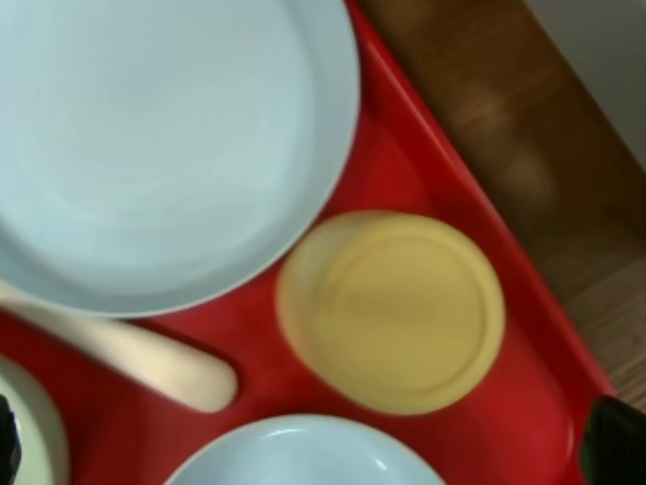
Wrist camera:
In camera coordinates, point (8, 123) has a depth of 0.240 m.
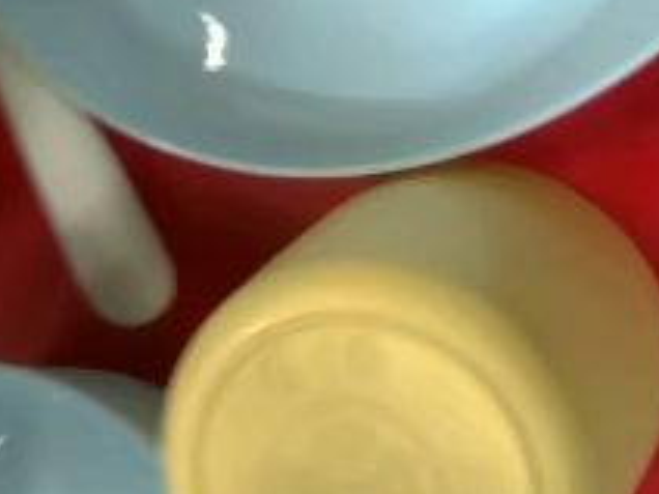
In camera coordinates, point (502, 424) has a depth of 0.122 m.
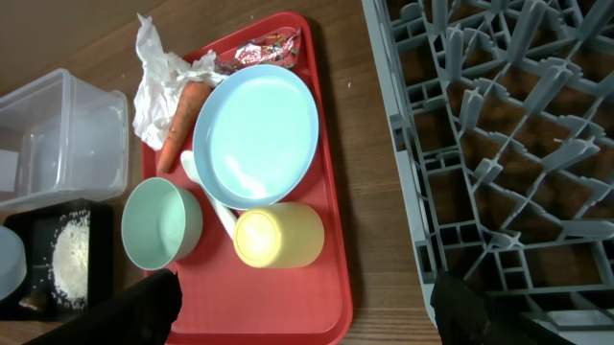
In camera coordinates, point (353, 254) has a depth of 0.336 m.
